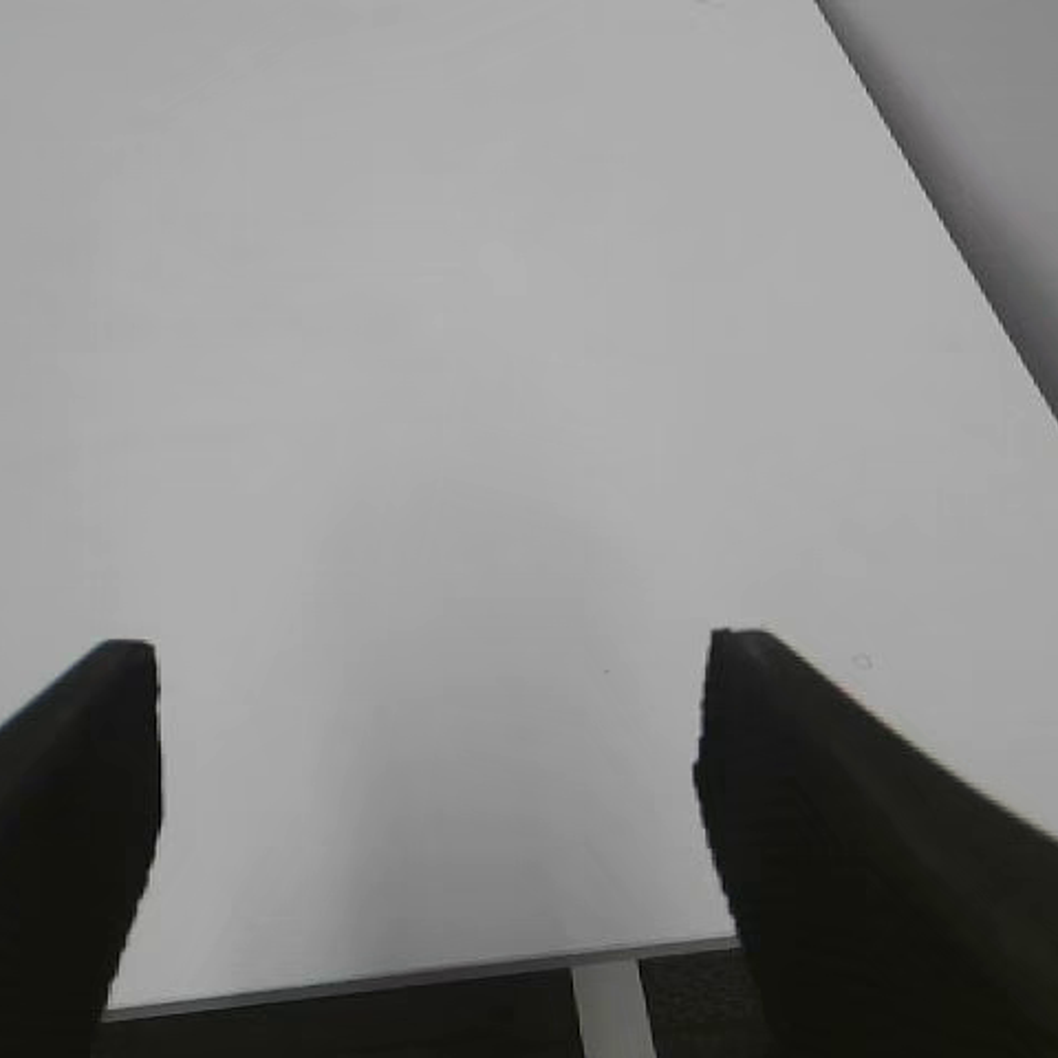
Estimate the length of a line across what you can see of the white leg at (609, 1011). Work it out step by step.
Real size ≈ 2.1 cm
Edges: (577, 1017), (645, 1006)
Size in pixels = √((645 - 577)² + (1017 - 1006)²) = 69 px
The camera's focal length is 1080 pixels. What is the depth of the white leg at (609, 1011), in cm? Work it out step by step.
Depth = focal length · real size / size in pixels = 1080 · 2.1 / 69 = 32.9 cm
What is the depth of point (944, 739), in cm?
37.0
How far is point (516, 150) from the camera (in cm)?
54.7
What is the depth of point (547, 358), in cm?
46.5
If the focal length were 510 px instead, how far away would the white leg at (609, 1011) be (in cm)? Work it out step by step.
Depth = focal length · real size / size in pixels = 510 · 2.1 / 69 = 15.5 cm
